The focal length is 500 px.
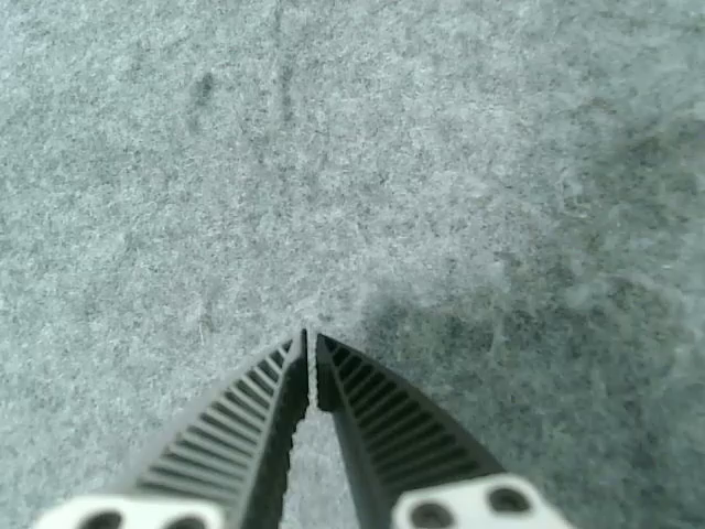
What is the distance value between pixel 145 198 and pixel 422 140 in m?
0.097

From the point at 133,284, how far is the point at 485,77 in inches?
5.22

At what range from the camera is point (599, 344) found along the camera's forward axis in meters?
0.139

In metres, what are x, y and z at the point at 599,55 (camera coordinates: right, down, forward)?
(0.082, -0.065, 0.159)

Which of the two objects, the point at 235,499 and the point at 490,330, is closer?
the point at 235,499

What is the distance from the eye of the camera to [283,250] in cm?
15.7

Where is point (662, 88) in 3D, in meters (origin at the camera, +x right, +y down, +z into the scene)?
(0.099, -0.053, 0.153)

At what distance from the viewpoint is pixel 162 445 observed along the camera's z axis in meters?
0.092

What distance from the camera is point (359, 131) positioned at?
6.56 inches

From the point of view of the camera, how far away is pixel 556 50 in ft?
0.532

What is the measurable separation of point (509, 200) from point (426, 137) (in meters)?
0.033

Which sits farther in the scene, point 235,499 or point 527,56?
point 527,56

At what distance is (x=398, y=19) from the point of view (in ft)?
0.570

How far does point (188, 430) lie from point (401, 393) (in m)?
0.043

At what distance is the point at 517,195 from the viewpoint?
5.99 inches

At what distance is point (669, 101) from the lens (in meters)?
0.152

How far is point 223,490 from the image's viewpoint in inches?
3.23

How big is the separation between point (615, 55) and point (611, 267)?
69mm

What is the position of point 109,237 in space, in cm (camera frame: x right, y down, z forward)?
(-8.1, -0.8, 17.5)

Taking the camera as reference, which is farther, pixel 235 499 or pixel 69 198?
pixel 69 198

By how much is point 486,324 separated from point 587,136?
0.066m
